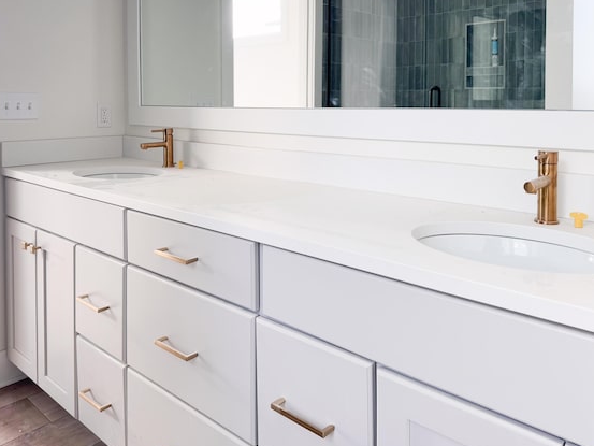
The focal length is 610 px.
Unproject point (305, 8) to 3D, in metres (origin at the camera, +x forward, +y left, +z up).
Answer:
(1.75, -0.02, 0.62)

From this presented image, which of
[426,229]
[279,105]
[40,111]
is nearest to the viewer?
[426,229]

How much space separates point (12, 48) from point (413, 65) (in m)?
1.45

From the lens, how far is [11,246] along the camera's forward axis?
2146 millimetres

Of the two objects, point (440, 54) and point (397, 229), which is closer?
point (397, 229)

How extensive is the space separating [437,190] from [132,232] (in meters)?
0.77

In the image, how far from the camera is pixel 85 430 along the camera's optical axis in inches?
78.6

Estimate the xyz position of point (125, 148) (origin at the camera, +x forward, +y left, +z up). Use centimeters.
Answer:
(250, 71, 31)

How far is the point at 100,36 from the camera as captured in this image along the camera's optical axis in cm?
237

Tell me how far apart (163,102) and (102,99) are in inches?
10.9

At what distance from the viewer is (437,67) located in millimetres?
1456

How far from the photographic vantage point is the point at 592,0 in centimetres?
123

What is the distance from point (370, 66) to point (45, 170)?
46.5 inches

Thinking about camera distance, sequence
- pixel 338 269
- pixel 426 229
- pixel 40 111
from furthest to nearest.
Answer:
1. pixel 40 111
2. pixel 426 229
3. pixel 338 269

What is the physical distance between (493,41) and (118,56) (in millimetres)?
1610

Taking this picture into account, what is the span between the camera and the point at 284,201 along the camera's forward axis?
4.86 ft

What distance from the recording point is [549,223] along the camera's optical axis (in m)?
1.23

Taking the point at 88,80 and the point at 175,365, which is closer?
the point at 175,365

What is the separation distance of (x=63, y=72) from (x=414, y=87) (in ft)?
4.65

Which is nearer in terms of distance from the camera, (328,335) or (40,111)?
(328,335)

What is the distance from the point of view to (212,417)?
1345 mm

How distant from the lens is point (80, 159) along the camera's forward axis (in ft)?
7.74

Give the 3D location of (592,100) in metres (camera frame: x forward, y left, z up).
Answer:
(1.23, -0.59, 0.25)
